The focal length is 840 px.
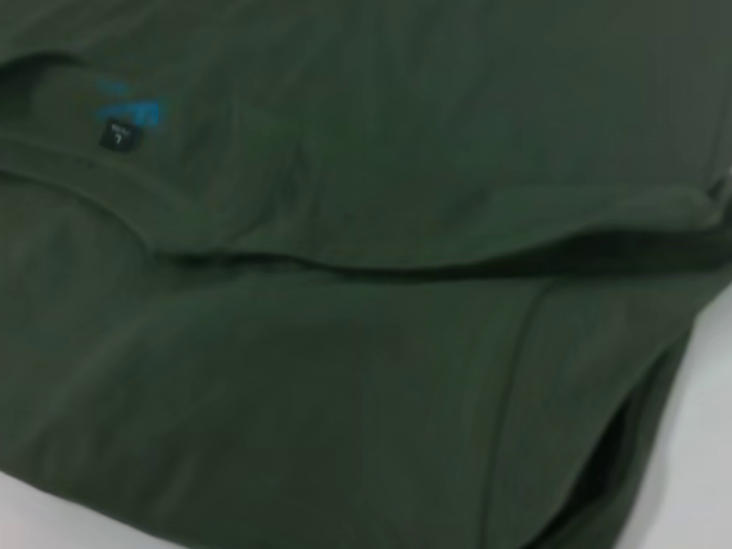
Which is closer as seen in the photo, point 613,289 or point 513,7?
point 613,289

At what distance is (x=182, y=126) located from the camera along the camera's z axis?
377 mm

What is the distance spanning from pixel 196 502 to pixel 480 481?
90 mm

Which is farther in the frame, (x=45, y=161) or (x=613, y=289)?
(x=45, y=161)

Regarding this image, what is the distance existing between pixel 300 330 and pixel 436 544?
3.64 inches

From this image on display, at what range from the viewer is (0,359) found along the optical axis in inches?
12.34

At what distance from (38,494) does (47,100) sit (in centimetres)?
20.3

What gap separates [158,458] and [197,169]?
13.4 cm

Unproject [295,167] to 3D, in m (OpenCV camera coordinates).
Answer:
(-0.030, -0.045, 0.353)

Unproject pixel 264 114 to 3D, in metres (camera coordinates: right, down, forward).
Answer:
(-0.046, -0.072, 0.376)

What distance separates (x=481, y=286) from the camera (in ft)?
0.991

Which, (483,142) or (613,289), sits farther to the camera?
(483,142)

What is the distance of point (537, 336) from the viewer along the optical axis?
282 mm

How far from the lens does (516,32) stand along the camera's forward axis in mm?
386

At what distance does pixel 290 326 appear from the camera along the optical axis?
30.4 cm

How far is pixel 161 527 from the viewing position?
0.264 m

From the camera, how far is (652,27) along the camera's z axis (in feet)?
1.233

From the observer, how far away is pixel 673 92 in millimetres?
350

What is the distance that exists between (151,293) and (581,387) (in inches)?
6.43

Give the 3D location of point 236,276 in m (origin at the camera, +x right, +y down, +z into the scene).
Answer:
(-0.050, 0.001, 0.322)

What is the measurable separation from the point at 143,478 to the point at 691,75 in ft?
0.876
